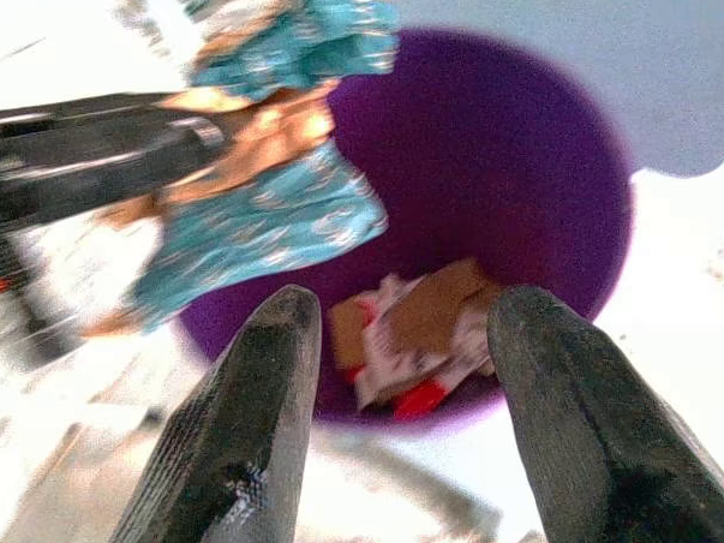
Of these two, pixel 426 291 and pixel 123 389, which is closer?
pixel 426 291

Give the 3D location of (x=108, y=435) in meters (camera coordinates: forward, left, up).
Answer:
(0.918, 0.480, -0.311)

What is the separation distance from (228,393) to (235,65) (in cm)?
13.3

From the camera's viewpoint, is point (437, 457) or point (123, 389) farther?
point (123, 389)

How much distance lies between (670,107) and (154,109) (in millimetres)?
383

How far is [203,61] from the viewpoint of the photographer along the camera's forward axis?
164 mm

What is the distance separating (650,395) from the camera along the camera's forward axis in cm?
6.4

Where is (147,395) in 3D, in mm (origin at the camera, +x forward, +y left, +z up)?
(924, 410, -237)

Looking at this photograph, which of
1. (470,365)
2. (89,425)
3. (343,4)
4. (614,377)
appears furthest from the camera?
(89,425)

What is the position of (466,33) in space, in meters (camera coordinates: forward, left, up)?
(0.324, -0.070, 0.160)

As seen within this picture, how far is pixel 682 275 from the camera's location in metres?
0.812

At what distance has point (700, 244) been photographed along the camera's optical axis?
832 mm

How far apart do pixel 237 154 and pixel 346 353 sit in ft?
1.252

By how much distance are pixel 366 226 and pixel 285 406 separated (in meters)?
0.135

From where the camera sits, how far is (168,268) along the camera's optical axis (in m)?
0.178

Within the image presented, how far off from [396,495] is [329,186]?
67.0 centimetres

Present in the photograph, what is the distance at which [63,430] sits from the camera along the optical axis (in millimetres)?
944

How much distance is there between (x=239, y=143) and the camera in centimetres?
17.2

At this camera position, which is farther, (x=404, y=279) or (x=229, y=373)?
(x=404, y=279)

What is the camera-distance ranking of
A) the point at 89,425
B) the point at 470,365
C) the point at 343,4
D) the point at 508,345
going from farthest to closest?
the point at 89,425
the point at 470,365
the point at 343,4
the point at 508,345

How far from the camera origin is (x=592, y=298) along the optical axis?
0.921ft

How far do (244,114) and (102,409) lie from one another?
95.7 cm

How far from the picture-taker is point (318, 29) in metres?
0.157
